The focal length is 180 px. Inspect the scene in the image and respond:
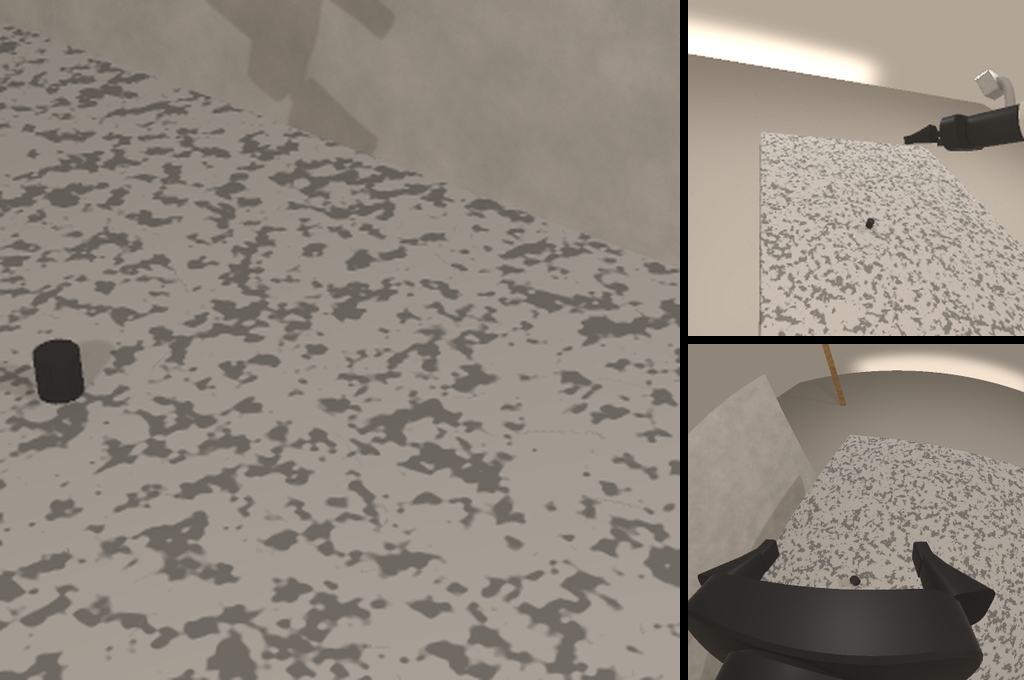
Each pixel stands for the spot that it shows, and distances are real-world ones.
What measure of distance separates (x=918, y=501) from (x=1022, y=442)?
7.195 ft

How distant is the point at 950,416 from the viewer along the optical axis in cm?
185.1

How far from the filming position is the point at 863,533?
370 millimetres

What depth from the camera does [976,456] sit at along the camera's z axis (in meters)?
0.411

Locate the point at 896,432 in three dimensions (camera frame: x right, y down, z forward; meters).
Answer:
(0.441, -0.881, 1.847)

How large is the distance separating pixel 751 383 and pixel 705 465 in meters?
0.312

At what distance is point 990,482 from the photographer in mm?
356

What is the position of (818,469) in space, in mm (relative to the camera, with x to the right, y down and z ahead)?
(-376, -429, 1786)

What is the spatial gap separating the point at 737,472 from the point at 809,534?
38.1cm

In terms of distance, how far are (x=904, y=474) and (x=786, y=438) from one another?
0.529 m

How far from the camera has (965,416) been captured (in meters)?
1.804

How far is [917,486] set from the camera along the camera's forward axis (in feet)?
1.315

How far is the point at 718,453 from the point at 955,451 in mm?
711

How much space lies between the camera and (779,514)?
0.760m

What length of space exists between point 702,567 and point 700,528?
137 millimetres

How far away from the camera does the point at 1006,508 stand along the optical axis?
12.20 inches

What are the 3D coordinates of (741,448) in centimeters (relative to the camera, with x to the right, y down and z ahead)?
(-39.5, -21.4, 51.8)

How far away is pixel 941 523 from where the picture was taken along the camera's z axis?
0.338 metres
